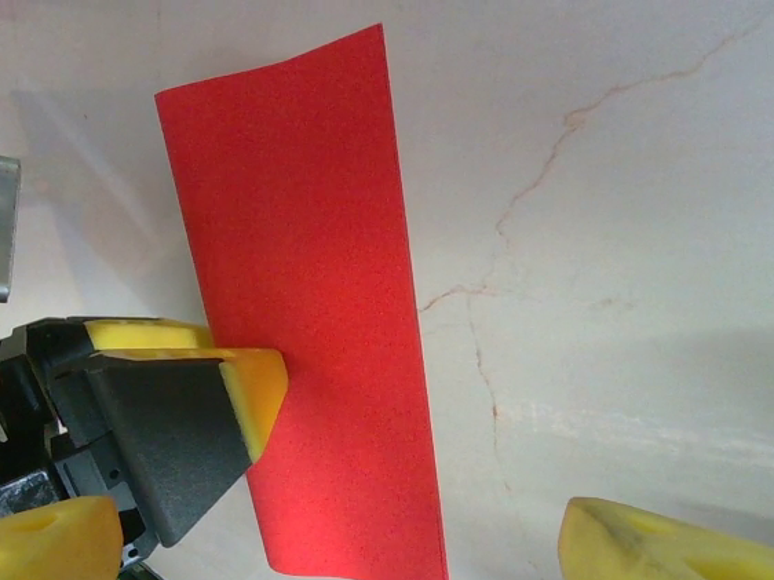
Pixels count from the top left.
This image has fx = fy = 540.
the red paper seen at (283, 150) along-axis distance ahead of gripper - 11.4 cm
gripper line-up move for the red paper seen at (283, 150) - left by 1.9 cm and up by 4.6 cm
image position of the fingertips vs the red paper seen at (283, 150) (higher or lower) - lower
